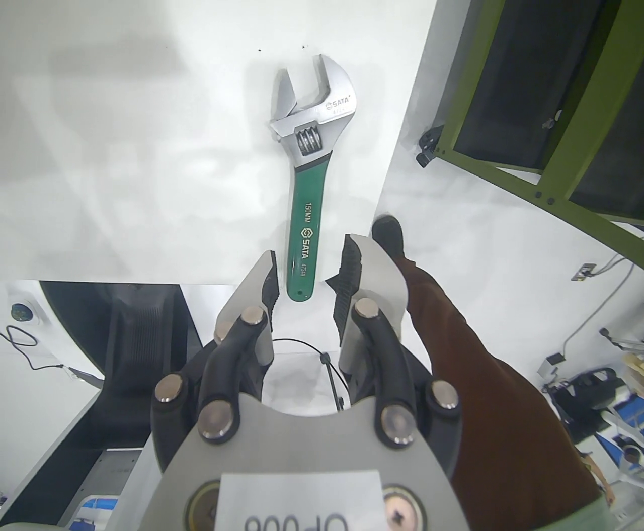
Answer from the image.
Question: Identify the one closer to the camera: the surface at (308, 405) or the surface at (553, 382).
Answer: surface at (308, 405)

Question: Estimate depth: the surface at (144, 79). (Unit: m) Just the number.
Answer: 0.107

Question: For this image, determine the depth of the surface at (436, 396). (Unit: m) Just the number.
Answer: 0.066

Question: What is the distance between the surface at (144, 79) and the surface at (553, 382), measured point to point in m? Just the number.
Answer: 3.193

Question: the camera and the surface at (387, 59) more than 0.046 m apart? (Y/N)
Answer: Y

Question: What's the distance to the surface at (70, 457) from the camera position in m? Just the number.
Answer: 0.435

